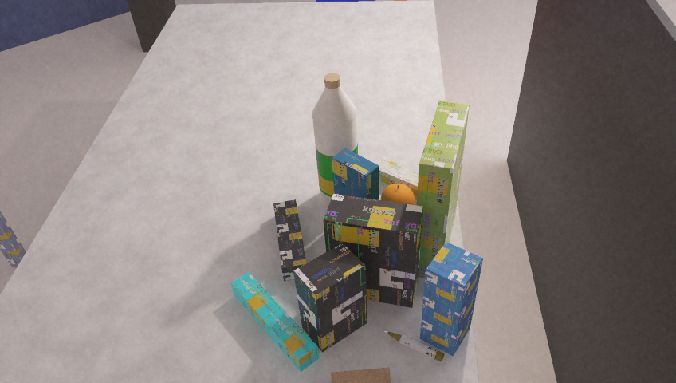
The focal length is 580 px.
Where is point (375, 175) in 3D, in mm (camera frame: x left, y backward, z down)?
(-70, -1096, -30)

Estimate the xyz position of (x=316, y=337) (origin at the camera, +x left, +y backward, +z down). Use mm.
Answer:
(36, -996, 253)

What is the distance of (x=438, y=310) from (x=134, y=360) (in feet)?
1.766

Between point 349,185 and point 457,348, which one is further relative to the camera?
point 349,185

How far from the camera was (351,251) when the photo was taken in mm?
1002

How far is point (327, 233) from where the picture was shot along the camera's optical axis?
3.236 feet

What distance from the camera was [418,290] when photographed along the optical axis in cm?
109.6

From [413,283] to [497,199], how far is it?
139.3cm

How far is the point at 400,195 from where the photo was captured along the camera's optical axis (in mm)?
1200

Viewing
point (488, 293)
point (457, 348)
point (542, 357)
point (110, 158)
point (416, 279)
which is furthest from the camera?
point (488, 293)

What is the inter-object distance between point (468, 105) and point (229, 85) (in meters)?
0.841

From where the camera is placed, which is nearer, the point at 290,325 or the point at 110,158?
the point at 290,325

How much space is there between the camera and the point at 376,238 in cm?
96.3

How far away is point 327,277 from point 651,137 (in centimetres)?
70.3

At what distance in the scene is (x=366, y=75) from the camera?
5.471 feet

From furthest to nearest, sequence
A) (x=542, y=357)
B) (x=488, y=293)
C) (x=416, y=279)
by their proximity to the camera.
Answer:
(x=488, y=293) > (x=542, y=357) > (x=416, y=279)

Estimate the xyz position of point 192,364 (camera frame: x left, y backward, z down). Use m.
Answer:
(0.253, -1.004, 0.300)

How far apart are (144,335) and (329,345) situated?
34.1cm

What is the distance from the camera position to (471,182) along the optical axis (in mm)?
2390

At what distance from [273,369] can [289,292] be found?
0.163m

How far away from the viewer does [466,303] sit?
922mm

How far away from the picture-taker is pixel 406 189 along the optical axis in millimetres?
1212

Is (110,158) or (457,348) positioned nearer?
(457,348)
